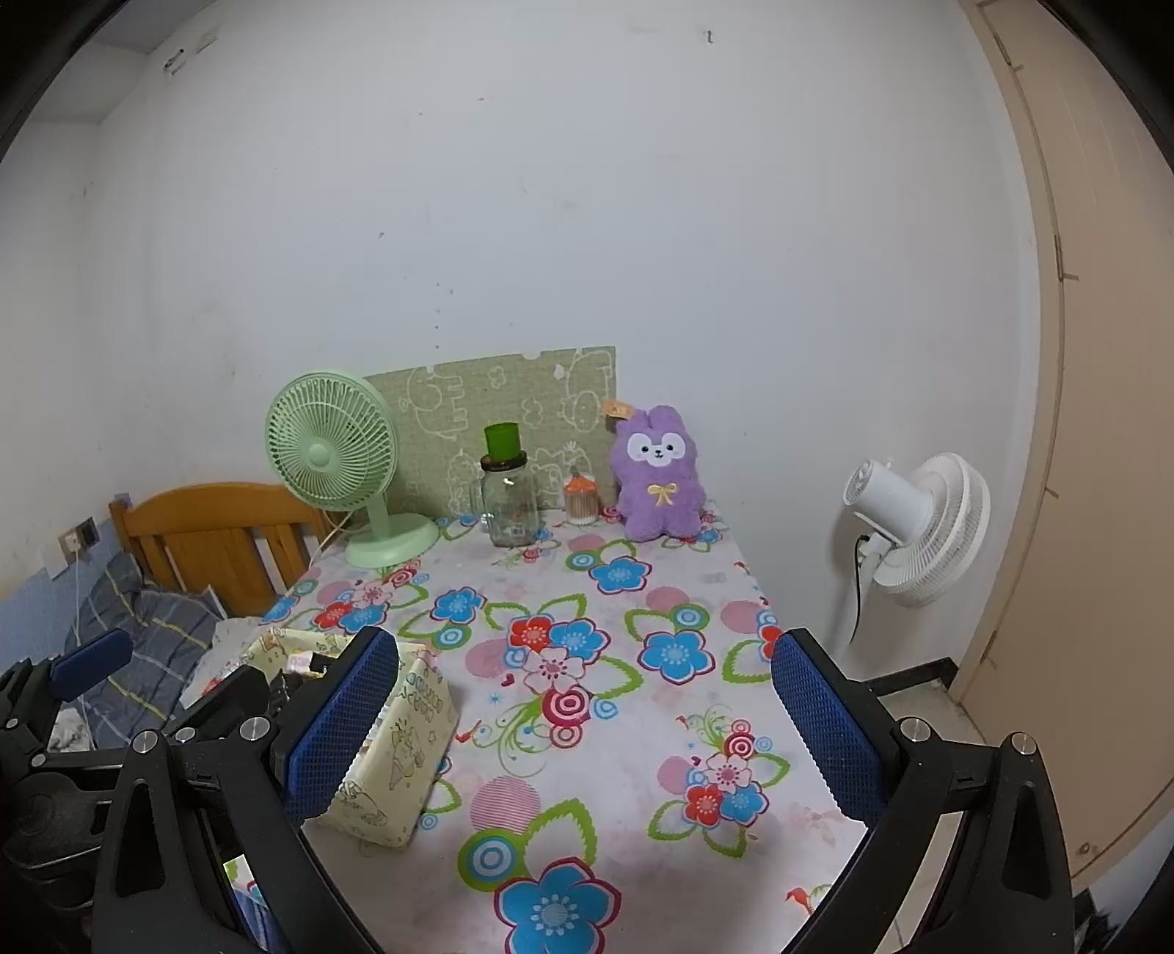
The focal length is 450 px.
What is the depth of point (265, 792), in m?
0.048
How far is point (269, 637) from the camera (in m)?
0.365
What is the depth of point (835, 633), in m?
0.958
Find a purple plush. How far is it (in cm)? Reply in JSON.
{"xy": [654, 455], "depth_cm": 69.4}
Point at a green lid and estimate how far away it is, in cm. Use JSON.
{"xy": [503, 442], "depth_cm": 65.9}
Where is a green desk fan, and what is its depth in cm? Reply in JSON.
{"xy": [332, 445], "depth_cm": 55.4}
